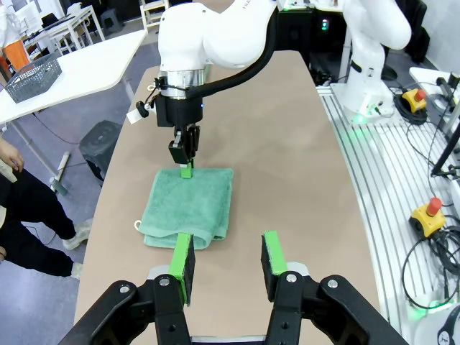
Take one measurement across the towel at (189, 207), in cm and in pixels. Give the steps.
True size ≈ 17.7 cm
Endpoints: (146, 205), (229, 210)
Apparent size = √((229 - 146)² + (210 - 205)²) = 83 px
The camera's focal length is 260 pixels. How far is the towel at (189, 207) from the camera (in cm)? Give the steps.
Distance from the camera = focal length · true size / apparent size = 260 · 17.7 / 83 = 55.4 cm
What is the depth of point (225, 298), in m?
0.42
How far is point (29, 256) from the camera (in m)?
0.88
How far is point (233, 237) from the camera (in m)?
0.49
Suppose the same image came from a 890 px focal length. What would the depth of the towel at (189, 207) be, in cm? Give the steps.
Distance from the camera = focal length · true size / apparent size = 890 · 17.7 / 83 = 189.8 cm
